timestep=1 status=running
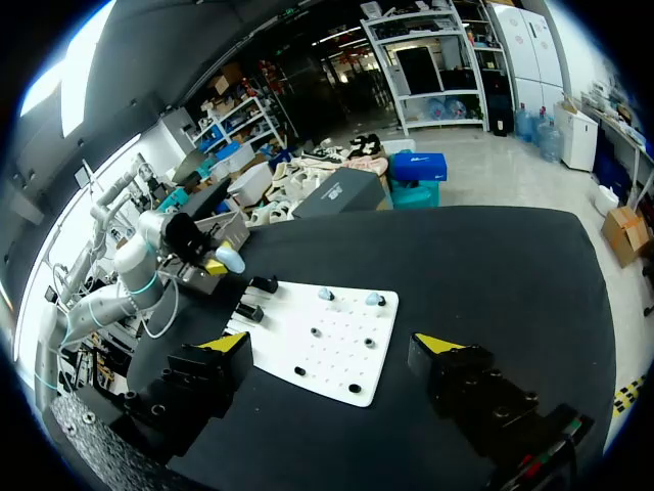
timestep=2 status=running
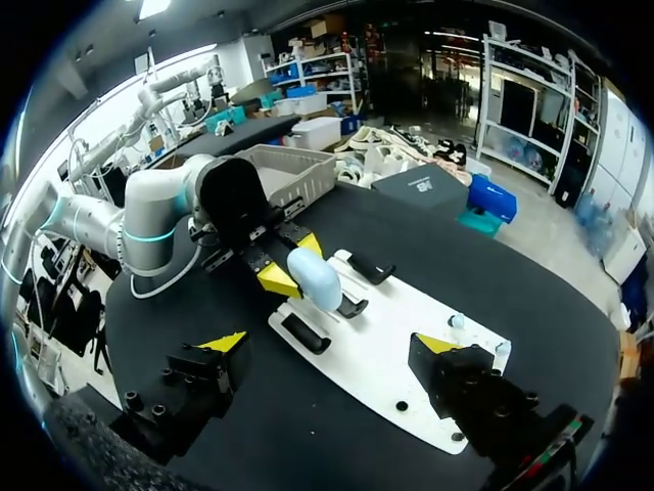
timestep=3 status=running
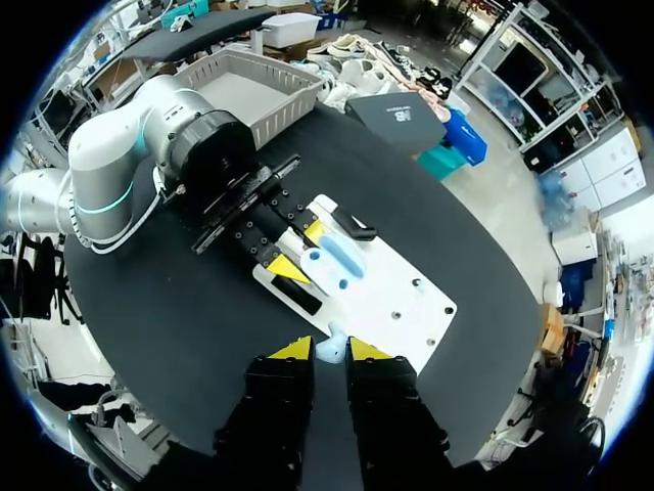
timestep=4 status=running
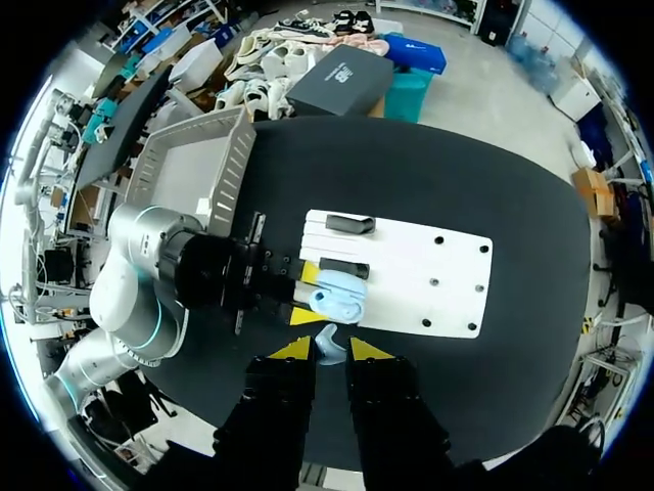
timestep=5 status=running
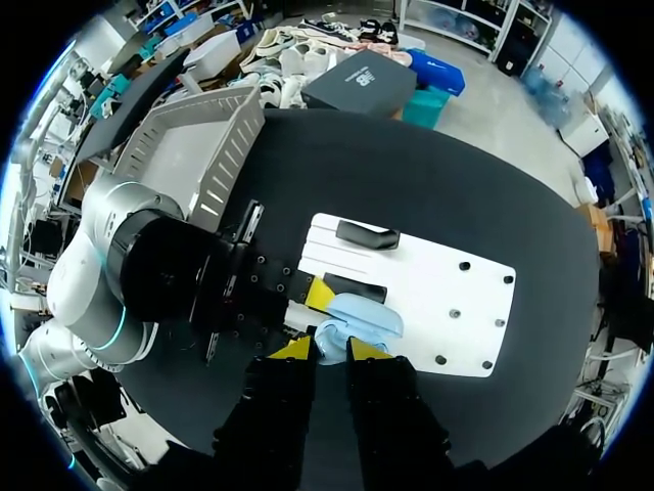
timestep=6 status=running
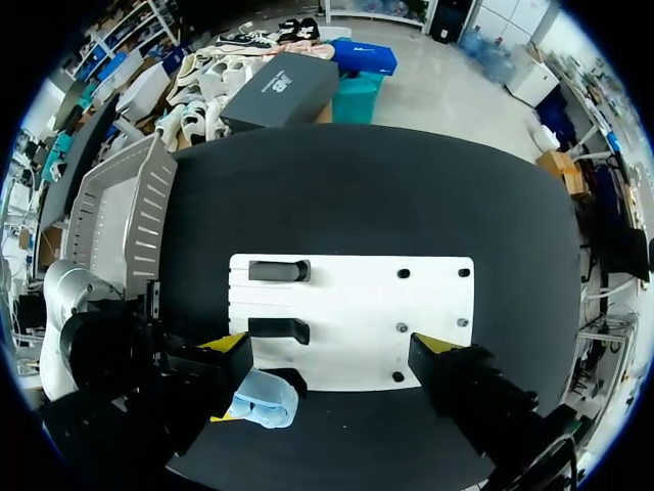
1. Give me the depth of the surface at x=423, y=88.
1160 millimeters
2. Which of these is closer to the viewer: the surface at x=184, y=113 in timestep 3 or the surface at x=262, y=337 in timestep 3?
the surface at x=184, y=113 in timestep 3
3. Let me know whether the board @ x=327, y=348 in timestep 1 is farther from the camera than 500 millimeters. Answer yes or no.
no
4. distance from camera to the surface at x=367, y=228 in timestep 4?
278 millimeters
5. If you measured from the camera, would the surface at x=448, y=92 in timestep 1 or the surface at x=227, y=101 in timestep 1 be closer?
the surface at x=448, y=92 in timestep 1
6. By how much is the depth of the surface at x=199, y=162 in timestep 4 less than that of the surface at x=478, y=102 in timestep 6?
757 millimeters
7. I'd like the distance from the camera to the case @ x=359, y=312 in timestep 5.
116 millimeters
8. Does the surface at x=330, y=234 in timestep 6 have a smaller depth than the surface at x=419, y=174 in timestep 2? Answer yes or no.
yes
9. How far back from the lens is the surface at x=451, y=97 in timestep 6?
1148 millimeters
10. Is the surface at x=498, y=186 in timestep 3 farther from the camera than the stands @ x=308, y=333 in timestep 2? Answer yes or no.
yes
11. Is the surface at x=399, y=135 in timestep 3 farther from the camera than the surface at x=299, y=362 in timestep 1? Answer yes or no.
yes
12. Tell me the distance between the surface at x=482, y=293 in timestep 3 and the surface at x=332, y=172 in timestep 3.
364 millimeters
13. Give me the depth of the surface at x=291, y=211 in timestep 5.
279 millimeters
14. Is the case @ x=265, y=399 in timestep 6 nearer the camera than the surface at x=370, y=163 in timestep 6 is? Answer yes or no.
yes
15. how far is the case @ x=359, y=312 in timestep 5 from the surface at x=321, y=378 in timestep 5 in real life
179 millimeters
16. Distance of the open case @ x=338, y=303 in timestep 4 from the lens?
184 millimeters
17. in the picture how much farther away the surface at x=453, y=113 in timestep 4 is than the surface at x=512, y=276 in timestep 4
754 millimeters
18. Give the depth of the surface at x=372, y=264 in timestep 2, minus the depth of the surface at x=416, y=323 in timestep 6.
62 millimeters
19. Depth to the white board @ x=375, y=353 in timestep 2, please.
227 millimeters
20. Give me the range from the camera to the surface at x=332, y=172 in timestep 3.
341 millimeters
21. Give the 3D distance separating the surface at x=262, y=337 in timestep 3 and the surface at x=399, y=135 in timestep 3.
627 millimeters
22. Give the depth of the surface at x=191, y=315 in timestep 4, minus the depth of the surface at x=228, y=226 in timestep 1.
-161 millimeters
